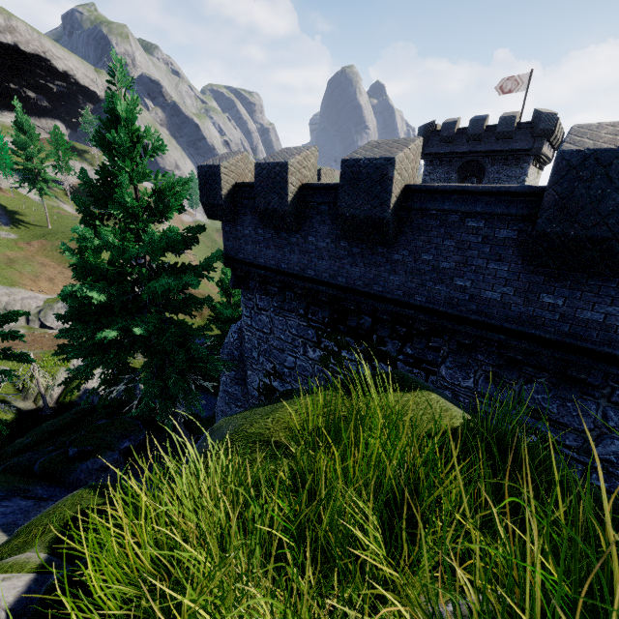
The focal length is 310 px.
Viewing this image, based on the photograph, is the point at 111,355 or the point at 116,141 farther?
the point at 111,355

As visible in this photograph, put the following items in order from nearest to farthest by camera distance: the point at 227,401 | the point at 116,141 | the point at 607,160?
1. the point at 607,160
2. the point at 116,141
3. the point at 227,401

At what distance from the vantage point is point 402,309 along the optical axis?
7629mm

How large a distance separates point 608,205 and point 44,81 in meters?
97.0

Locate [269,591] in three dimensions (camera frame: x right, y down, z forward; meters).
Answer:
(-0.17, 1.20, 1.31)

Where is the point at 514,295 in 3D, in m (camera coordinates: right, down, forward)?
(3.92, -0.27, 5.93)

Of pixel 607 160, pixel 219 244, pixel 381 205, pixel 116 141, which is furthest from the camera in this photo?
pixel 219 244

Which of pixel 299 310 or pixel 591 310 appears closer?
pixel 591 310

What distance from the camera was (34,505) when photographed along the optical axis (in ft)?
28.2

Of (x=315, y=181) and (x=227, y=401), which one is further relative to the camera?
(x=227, y=401)

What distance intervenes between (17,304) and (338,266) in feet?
135

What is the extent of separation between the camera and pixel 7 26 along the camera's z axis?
183 ft

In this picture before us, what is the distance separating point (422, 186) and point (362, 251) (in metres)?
2.03

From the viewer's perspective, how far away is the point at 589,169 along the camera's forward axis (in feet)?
14.7

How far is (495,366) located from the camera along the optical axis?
6.94 metres

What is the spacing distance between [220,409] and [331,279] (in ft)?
34.2

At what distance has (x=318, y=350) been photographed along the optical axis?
34.3 ft

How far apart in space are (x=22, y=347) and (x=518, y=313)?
124ft

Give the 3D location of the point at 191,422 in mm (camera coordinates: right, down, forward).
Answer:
(-5624, 5393, 14812)

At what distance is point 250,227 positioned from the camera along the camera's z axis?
408 inches

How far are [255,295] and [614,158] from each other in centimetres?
1002

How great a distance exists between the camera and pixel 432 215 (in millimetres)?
6520

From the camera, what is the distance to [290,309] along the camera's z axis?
10852mm
